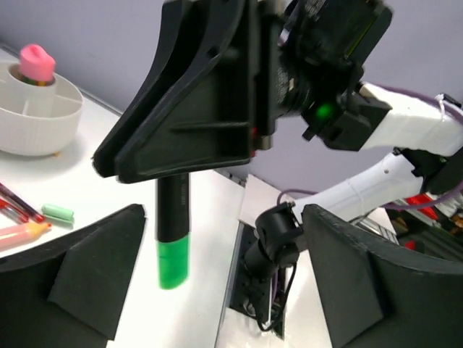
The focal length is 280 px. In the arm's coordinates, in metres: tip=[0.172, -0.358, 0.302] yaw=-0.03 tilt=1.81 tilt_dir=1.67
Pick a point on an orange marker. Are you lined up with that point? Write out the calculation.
Orange marker: pixel (13, 235)
Going straight down, the gripper lands at: (185, 263)
Offset right in the image ≈ -0.163 m
Offset up in the image ≈ 0.135 m
Image right, in the arm's axes = (cos(yaw), sin(yaw)) = (cos(-0.03), sin(-0.03)) = (1.000, -0.030)
Image up, in the arm's axes = (-sin(yaw), cos(yaw)) = (0.030, 1.000)
Move = offset right × image right + offset up × image up = -0.163 × (1.000, -0.030) + 0.135 × (0.030, 1.000) = (-0.159, 0.140) m
New position = tip + move = (0.172, -0.358) + (-0.159, 0.140) = (0.013, -0.218) m
Length of the move = √((-0.159)² + 0.140²) = 0.212 m
Lined up (within 0.02 m)? 0.212 ≥ 0.02, so no
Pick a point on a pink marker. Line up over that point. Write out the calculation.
Pink marker: pixel (37, 64)
Going straight down, the gripper lands at: (185, 263)
Offset right in the image ≈ -0.242 m
Offset up in the image ≈ 0.311 m
Image right, in the arm's axes = (cos(yaw), sin(yaw)) = (cos(-0.03), sin(-0.03)) = (1.000, -0.030)
Image up, in the arm's axes = (-sin(yaw), cos(yaw)) = (0.030, 1.000)
Move = offset right × image right + offset up × image up = -0.242 × (1.000, -0.030) + 0.311 × (0.030, 1.000) = (-0.233, 0.318) m
New position = tip + move = (0.172, -0.358) + (-0.233, 0.318) = (-0.061, -0.040) m
Length of the move = √((-0.233)² + 0.318²) = 0.394 m
Already lined up (within 0.02 m)? 0.394 ≥ 0.02, so no
